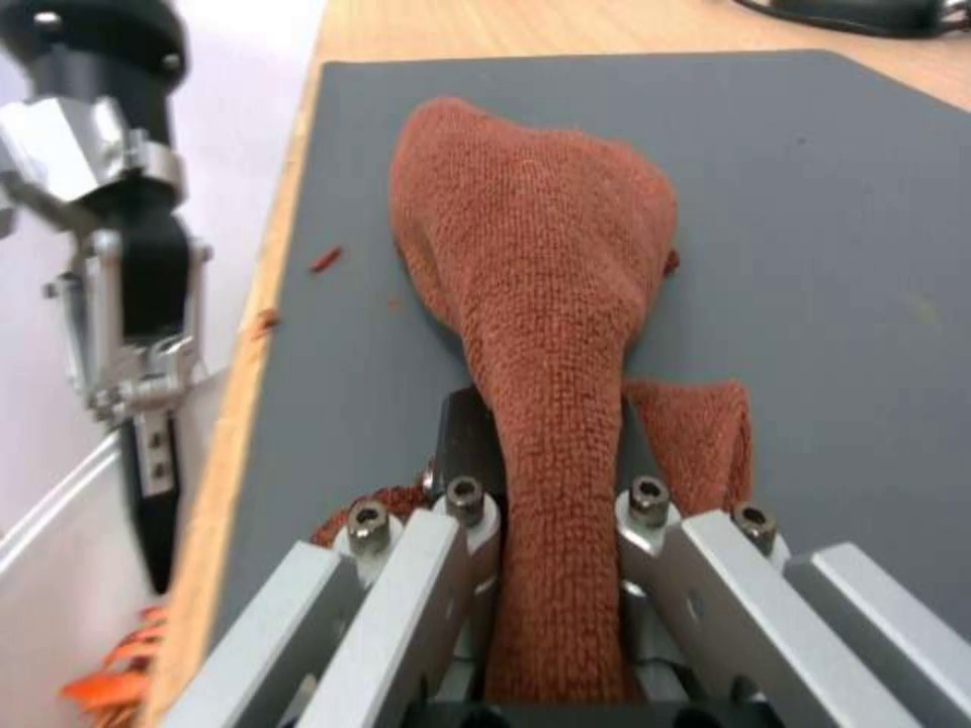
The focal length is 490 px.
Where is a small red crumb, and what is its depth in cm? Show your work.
Location: (325, 261)
Opposite edges: (311, 271), (341, 249)
Apparent size = sqrt((341 - 311)^2 + (271 - 249)^2) = 37 px
Actual size ≈ 1.4 cm
Depth = focal length * actual size / apparent size = 490 * 1.4 / 37 = 18.5 cm
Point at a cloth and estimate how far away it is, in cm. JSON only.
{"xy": [534, 236], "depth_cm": 12.2}
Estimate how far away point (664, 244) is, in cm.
16.1
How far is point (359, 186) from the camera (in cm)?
23.5
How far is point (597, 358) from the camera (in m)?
0.107
